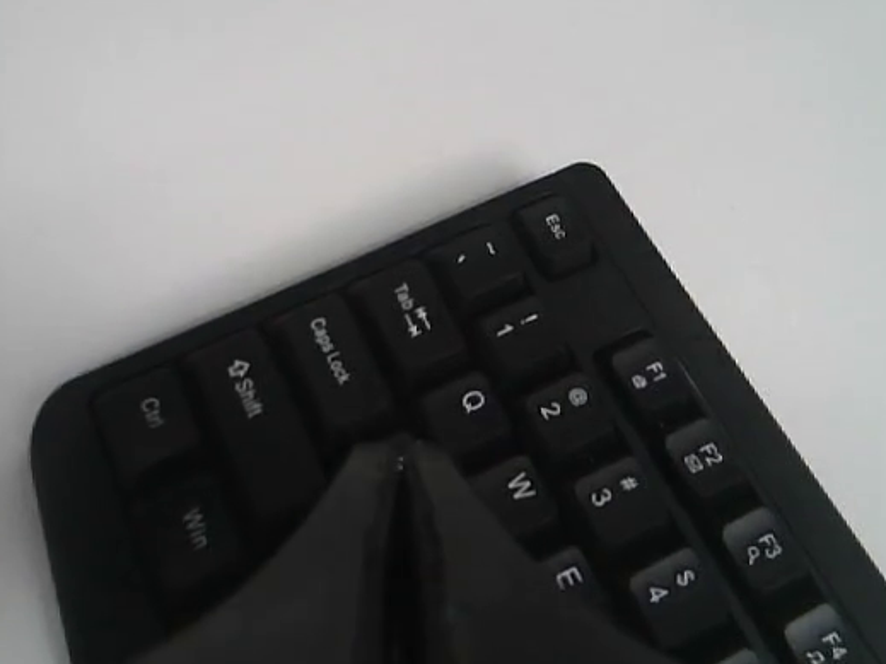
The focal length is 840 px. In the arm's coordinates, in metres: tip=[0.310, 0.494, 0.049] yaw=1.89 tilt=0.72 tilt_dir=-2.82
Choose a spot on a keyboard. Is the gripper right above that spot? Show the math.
Keyboard: at (523, 333)
Spot straight below the gripper: (388, 575)
Offset right in the image: about 0.027 m
Offset up in the image: about 0.048 m
Image right, in the arm's axes = (cos(yaw), sin(yaw)) = (cos(1.89), sin(1.89)) = (-0.314, 0.949)
Image up, in the arm's axes = (-sin(yaw), cos(yaw)) = (-0.949, -0.314)
Move = offset right * image right + offset up * image up = 0.027 * (-0.314, 0.949) + 0.048 * (-0.949, -0.314) = (-0.054, 0.011) m
New position = tip + move = (0.310, 0.494) + (-0.054, 0.011) = (0.256, 0.505) m
Length of the move = sqrt((-0.054)^2 + 0.011^2) = 0.055 m
Lined up (within 0.02 m)? 0.055 >= 0.02, so no
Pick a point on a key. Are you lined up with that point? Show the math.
Key: at (144, 415)
Spot straight below the gripper: (388, 575)
Offset right in the image: about -0.049 m
Offset up in the image: about 0.029 m
Image right, in the arm's axes = (cos(yaw), sin(yaw)) = (cos(1.89), sin(1.89)) = (-0.314, 0.949)
Image up, in the arm's axes = (-sin(yaw), cos(yaw)) = (-0.949, -0.314)
Move = offset right * image right + offset up * image up = -0.049 * (-0.314, 0.949) + 0.029 * (-0.949, -0.314) = (-0.012, -0.056) m
New position = tip + move = (0.310, 0.494) + (-0.012, -0.056) = (0.298, 0.438) m
Length of the move = sqrt((-0.012)^2 + (-0.056)^2) = 0.057 m
Lined up (within 0.02 m)? 0.057 >= 0.02, so no
